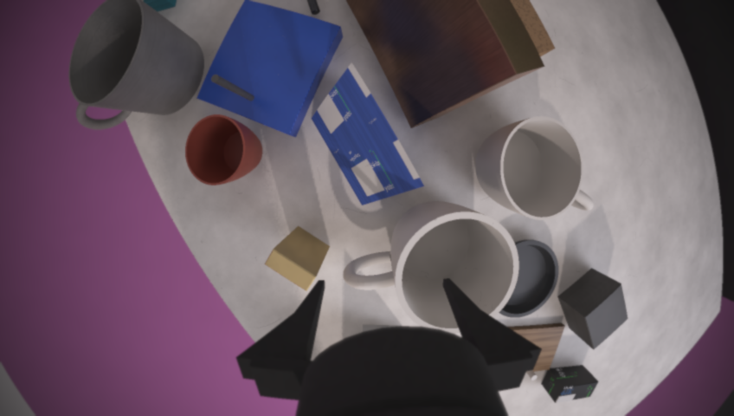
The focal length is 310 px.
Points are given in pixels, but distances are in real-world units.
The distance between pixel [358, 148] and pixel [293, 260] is 94 millimeters.
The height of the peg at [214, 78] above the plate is 67 millimeters.
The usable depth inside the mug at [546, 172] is 58 millimeters.
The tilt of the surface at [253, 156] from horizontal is 84°.
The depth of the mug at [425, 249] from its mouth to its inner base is 86 millimeters.
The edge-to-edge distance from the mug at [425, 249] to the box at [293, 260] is 17 millimeters.
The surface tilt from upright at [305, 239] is 0°.
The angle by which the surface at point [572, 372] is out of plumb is 0°.
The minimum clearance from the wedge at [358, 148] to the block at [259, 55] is 6 millimeters.
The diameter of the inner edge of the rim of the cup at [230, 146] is 50 millimeters.
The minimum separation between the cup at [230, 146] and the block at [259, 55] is 7 millimeters.
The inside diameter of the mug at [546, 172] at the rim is 74 millimeters.
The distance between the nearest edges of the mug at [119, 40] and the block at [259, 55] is 18 millimeters.
